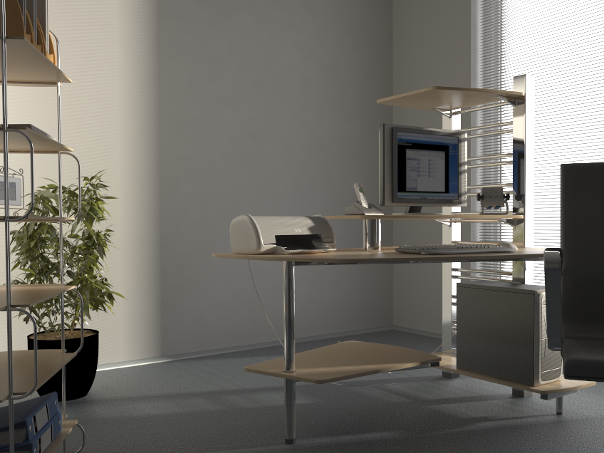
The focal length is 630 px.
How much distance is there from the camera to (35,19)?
2141 mm

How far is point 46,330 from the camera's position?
303 centimetres

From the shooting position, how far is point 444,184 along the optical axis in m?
3.05

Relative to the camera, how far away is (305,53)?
15.0 feet

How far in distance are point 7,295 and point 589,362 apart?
5.01 ft

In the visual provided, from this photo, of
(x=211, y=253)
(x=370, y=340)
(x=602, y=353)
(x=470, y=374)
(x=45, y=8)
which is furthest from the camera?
(x=370, y=340)

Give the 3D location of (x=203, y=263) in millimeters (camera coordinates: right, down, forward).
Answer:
(-638, 239, 4116)

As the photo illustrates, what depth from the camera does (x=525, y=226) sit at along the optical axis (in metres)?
3.01

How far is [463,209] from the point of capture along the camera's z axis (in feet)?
14.6

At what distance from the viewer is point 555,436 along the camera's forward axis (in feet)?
8.07

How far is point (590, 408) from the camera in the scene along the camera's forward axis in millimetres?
2827

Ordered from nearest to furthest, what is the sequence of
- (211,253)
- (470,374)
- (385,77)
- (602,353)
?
(602,353)
(470,374)
(211,253)
(385,77)

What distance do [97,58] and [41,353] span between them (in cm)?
202

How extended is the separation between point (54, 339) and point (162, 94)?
5.39 feet

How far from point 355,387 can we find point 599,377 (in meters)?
1.93

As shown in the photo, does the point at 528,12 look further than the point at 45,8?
Yes

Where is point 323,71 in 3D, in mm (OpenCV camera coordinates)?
(155, -1133, 4650)

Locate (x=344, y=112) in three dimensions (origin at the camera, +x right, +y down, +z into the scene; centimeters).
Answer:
(32, -85, 476)

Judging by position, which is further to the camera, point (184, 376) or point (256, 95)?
point (256, 95)

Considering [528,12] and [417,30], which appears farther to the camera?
[417,30]

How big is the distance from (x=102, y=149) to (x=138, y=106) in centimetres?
35

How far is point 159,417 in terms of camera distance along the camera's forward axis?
2.79 m

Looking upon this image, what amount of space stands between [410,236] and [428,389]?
1.85 metres
